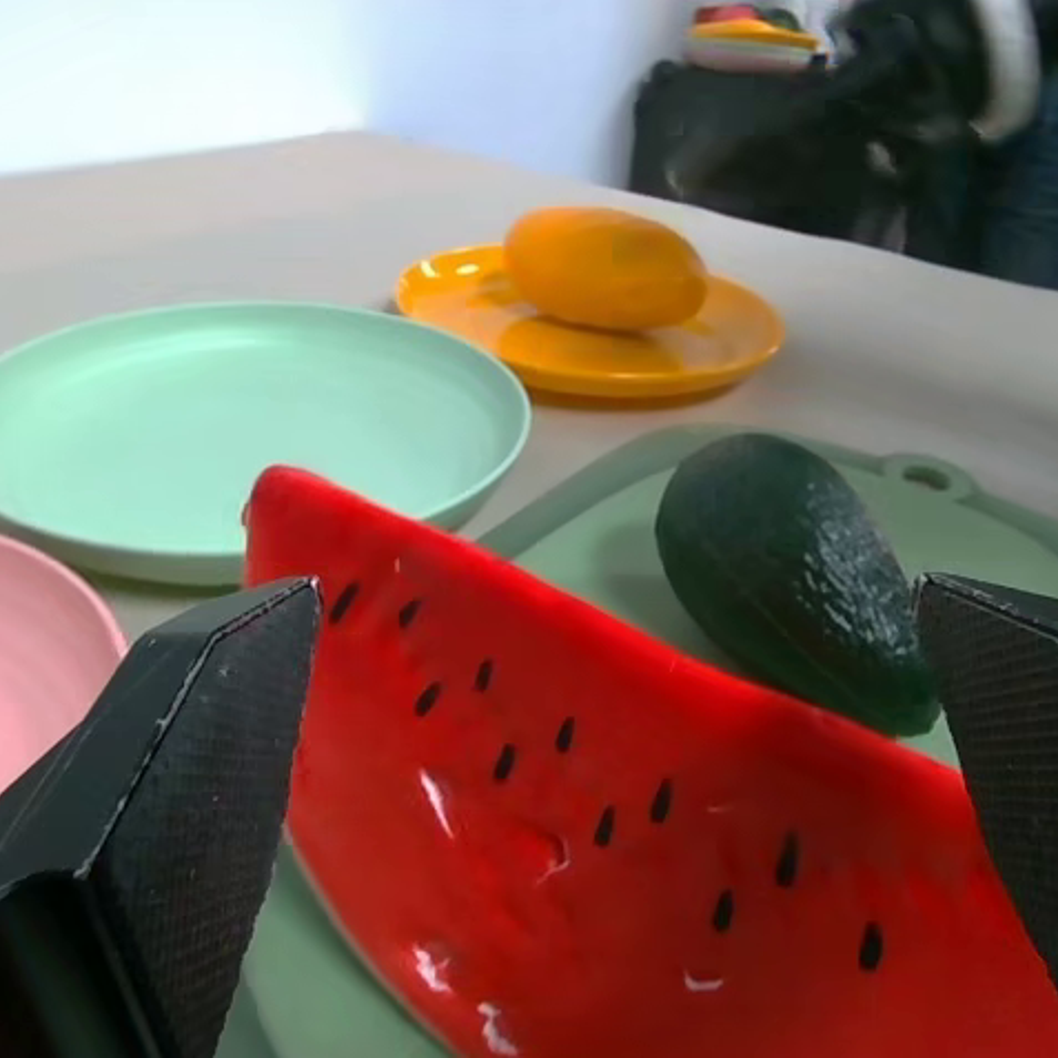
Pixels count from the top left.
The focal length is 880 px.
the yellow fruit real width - 5.6 cm.
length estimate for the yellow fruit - 9.5 cm.
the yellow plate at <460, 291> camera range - 46.8 cm.
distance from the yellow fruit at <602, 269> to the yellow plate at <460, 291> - 9.3 cm.
